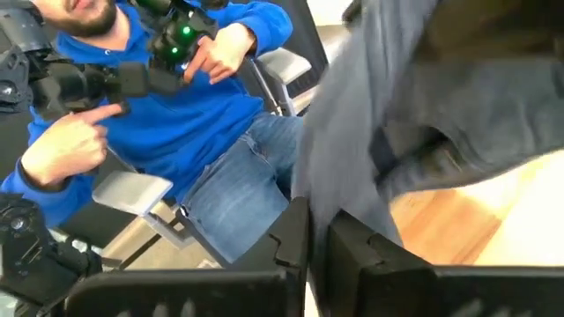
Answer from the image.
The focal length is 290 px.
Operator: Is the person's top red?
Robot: No, it's blue.
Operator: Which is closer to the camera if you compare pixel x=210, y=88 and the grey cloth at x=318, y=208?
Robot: The grey cloth at x=318, y=208.
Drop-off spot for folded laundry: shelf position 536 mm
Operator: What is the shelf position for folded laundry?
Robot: 536 mm
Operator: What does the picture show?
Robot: A gripper holds a grey cloth while a person sits in a chair with black devices at their hands.
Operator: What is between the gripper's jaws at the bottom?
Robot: A piece of grey cloth.
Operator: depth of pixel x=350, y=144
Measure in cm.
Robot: ~8.5 centimeters.
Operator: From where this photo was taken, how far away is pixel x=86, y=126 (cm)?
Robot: ~46.4 centimeters.
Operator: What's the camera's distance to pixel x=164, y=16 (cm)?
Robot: ~49.4 centimeters.
